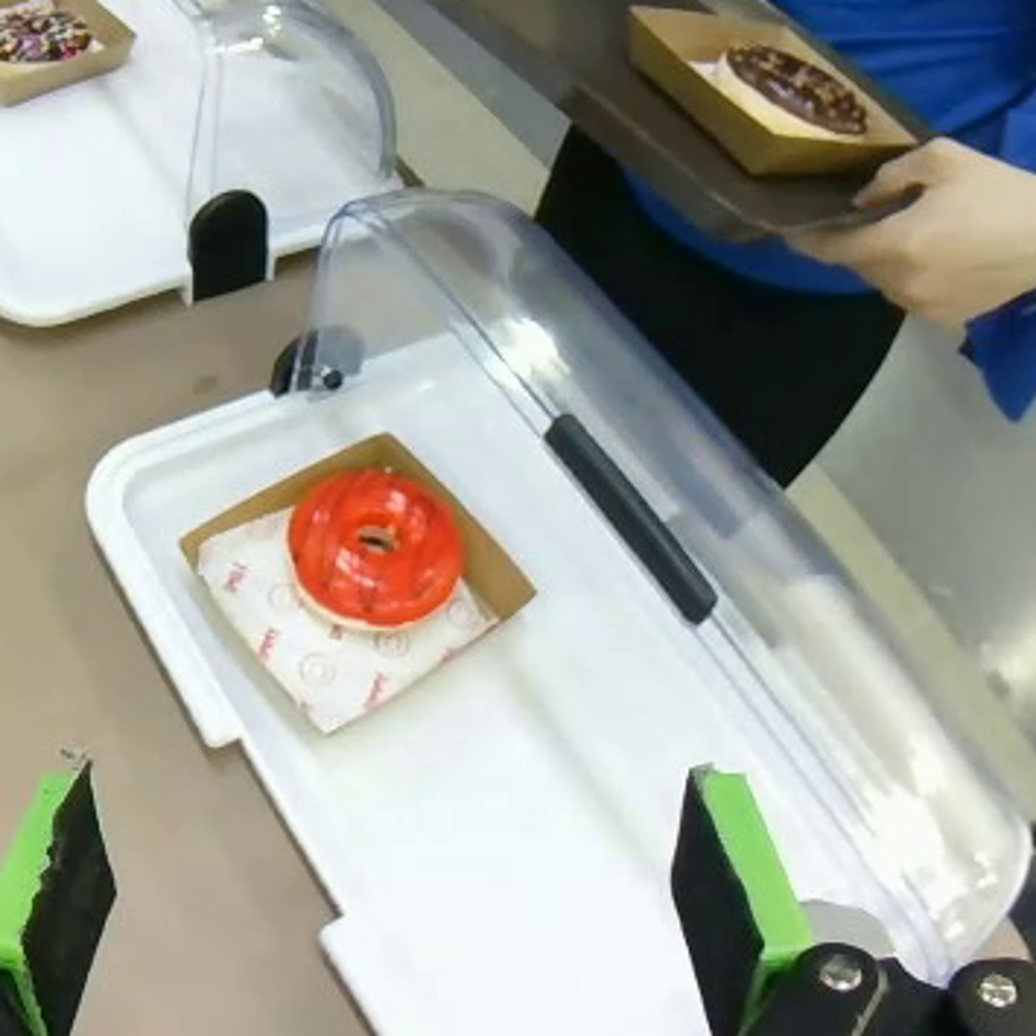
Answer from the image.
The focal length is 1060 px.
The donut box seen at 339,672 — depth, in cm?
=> 52.9 cm
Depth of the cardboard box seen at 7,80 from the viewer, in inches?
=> 29.3 in
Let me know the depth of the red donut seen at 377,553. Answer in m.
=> 0.539 m
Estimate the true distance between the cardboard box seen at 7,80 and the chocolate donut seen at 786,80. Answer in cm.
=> 56.9 cm
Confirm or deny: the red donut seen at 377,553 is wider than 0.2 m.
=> No
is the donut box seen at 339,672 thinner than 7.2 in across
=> Yes
